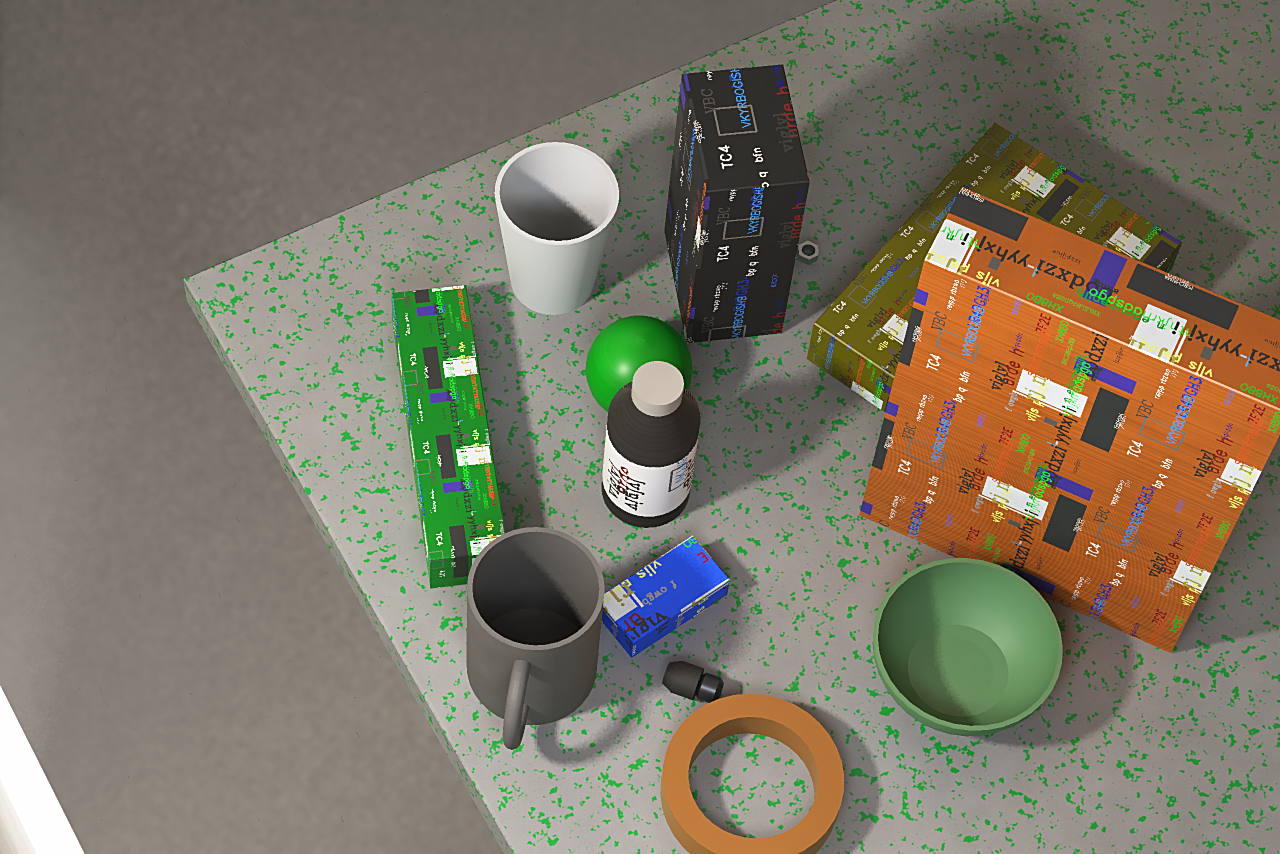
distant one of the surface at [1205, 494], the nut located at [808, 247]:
the nut located at [808, 247]
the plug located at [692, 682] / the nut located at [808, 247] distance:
0.3 m
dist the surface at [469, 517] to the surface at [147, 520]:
1.1 m
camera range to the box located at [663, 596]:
1.7 m
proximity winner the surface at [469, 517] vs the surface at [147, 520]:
the surface at [469, 517]
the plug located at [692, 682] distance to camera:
1.7 m
